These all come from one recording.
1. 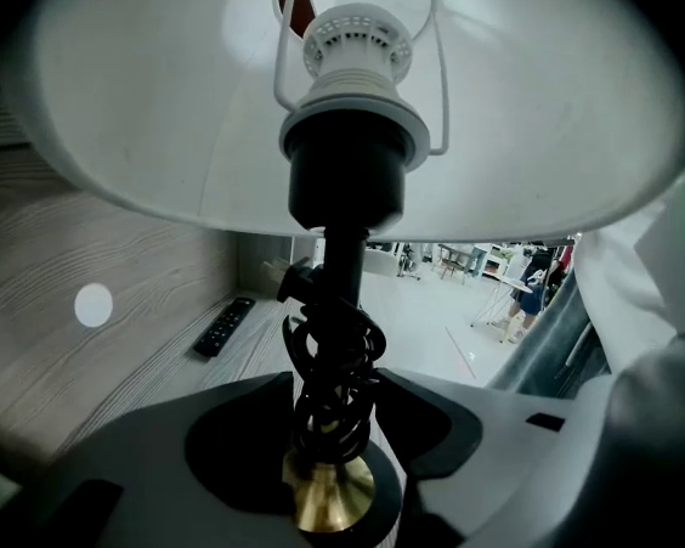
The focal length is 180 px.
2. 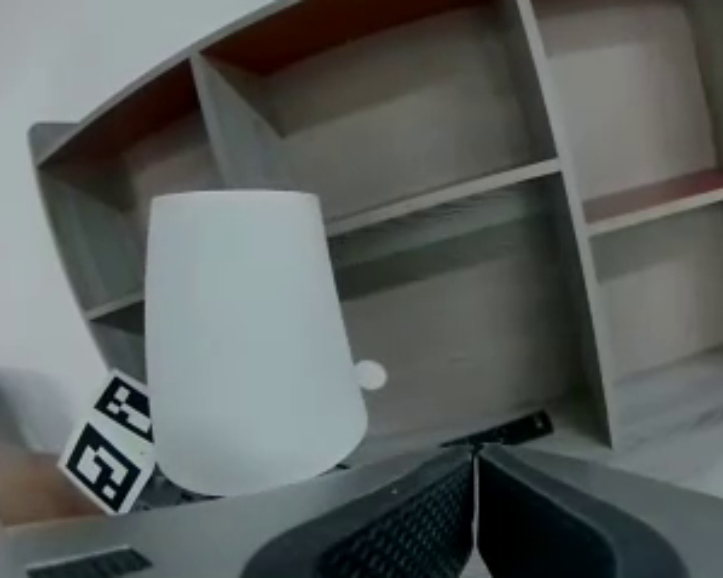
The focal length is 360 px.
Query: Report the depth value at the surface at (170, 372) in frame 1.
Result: Roughly 169 millimeters
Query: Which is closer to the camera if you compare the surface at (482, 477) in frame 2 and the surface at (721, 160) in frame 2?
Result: The surface at (482, 477) in frame 2
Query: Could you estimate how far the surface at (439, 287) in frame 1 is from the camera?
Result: Roughly 3362 millimeters
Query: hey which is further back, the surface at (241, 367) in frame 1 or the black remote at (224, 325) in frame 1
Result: The black remote at (224, 325) in frame 1
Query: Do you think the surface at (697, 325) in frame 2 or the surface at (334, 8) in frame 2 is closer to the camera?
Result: The surface at (334, 8) in frame 2
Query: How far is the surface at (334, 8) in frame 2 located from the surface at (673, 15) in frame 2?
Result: Roughly 412 millimeters
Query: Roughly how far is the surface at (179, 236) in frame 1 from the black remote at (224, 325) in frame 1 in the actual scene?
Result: Roughly 161 millimeters
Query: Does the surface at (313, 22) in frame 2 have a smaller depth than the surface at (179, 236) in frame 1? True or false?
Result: False
